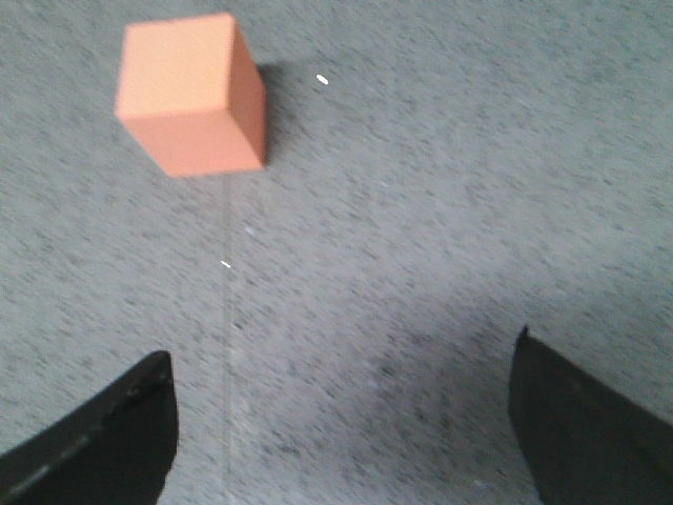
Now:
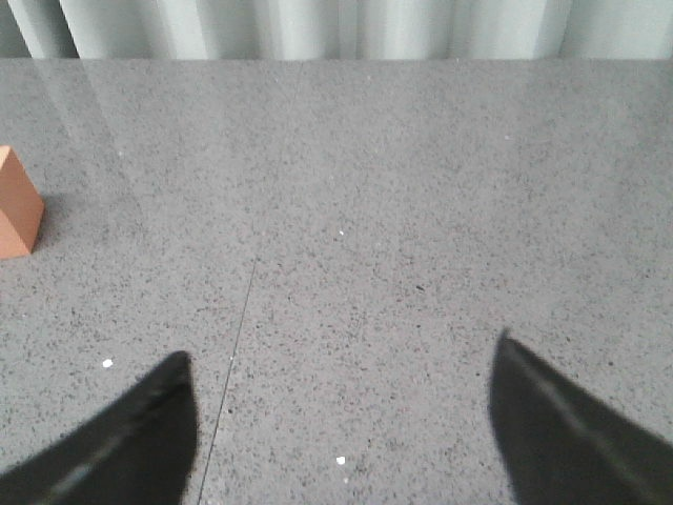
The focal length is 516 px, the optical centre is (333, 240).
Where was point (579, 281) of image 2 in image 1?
[623, 106]
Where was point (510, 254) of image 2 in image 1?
[536, 81]
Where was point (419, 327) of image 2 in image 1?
[431, 198]
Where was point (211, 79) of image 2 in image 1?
out of view
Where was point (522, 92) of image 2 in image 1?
out of view
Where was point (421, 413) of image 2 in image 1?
[442, 301]
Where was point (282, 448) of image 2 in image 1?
[298, 360]
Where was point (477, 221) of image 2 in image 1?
[494, 40]
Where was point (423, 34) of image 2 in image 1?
out of view
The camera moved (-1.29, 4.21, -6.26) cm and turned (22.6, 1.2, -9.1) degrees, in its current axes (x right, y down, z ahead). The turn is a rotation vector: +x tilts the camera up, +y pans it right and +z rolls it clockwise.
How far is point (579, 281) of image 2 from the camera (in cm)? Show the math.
Match in image 1: (623, 106)
Lens distortion: small
Corrected for the turn = (623, 106) rotated by (-22.6, -1.2, 9.1) degrees = (608, 358)
Parallax in y = 358 − 281 = 77 px
Pixels from centre = 358 − 240 = 118 px
Depth = (focal length × move down − pixels from centre × move ahead) / parallax = (516 × 4.21 − 118 × (-6.26)) / 77 = (2172.36 − (-738.68)) / 77 = 2911.04 / 77 = 37.8 cm
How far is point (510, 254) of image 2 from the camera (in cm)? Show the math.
Match in image 1: (536, 81)
Lens distortion: small
Corrected for the turn = (536, 81) rotated by (-22.6, -1.2, 9.1) degrees = (524, 321)
Parallax in y = 321 − 254 = 67 px
Pixels from centre = 321 − 240 = 81 px
Depth = (focal length × move down − pixels from centre × move ahead) / parallax = (516 × 4.21 − 81 × (-6.26)) / 67 = (2172.36 − (-507.06)) / 67 = 2679.42 / 67 = 40.0 cm
